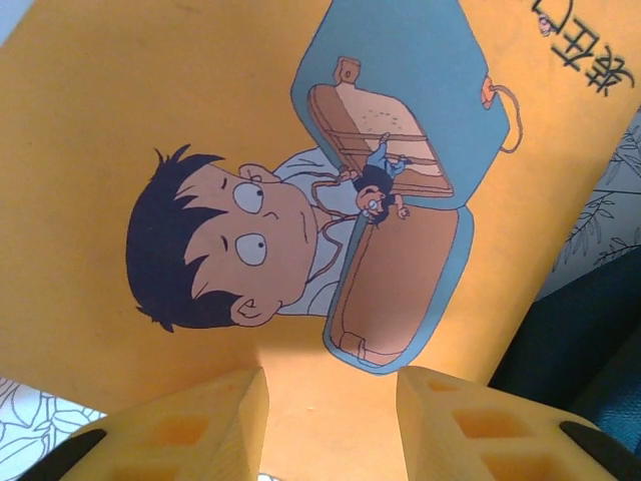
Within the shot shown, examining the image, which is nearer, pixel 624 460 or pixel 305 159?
pixel 624 460

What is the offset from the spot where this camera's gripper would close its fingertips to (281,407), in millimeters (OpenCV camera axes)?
(-12, 7, 4)

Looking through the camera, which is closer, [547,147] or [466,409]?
[466,409]

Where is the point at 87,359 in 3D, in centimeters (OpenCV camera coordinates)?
(-5.3, 2.6, 8.6)

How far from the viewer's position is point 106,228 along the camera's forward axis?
0.08 meters

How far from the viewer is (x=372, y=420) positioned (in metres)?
0.10

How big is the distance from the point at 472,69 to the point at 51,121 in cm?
9.8

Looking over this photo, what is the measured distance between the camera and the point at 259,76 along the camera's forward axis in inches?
3.53

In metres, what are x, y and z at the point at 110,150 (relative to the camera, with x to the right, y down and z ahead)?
(-0.045, -0.019, 0.082)

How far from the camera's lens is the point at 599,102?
115 millimetres

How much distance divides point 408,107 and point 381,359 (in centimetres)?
6.5

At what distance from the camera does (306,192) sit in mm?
96

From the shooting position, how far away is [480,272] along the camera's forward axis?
0.357 feet

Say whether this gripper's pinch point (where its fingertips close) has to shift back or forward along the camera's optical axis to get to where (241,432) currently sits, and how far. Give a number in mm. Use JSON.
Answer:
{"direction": "back", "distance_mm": 20}

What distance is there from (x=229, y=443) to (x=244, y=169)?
5.8cm

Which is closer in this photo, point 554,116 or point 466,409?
point 466,409

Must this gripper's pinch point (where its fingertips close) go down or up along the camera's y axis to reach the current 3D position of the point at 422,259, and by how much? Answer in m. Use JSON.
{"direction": "up", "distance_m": 0.030}

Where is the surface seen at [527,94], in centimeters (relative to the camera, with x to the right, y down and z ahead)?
(5.5, -4.0, 10.5)

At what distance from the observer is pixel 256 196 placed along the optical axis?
0.307 feet

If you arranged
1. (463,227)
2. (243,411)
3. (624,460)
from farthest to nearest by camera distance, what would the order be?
(463,227) → (243,411) → (624,460)

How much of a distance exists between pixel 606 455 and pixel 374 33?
0.302 ft

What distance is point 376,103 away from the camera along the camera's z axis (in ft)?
0.31

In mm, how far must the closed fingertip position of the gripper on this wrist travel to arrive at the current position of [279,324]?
19

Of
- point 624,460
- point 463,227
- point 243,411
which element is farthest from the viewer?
point 463,227

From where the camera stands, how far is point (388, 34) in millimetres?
92

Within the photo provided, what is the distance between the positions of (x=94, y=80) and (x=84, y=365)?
0.06m

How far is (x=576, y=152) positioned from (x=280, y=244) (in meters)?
0.09
